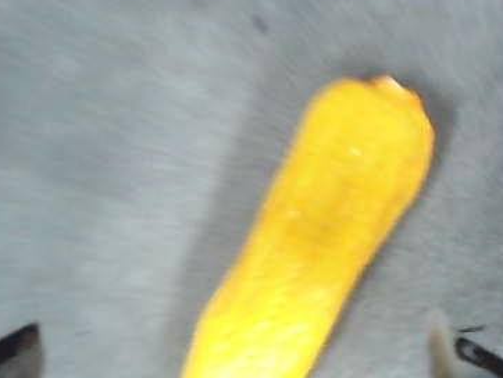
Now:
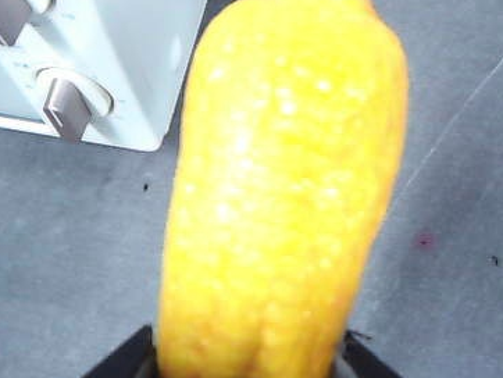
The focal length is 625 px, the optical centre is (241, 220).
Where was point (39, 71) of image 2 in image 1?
out of view
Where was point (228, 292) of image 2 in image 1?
moved
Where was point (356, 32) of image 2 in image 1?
moved
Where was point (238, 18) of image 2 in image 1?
moved
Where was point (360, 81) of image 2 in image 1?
moved
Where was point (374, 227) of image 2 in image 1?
moved
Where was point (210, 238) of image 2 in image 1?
moved
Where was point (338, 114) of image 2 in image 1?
moved
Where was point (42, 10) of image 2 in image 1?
out of view
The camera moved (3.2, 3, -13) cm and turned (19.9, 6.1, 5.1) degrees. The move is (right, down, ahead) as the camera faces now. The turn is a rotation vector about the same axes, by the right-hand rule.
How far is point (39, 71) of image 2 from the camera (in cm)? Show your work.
Match in image 1: out of view, so can't triangulate
Depth by eye ≈ 28.2 cm
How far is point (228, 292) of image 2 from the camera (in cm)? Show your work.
Match in image 1: it moved, so can't triangulate
Depth by eye ≈ 9.9 cm
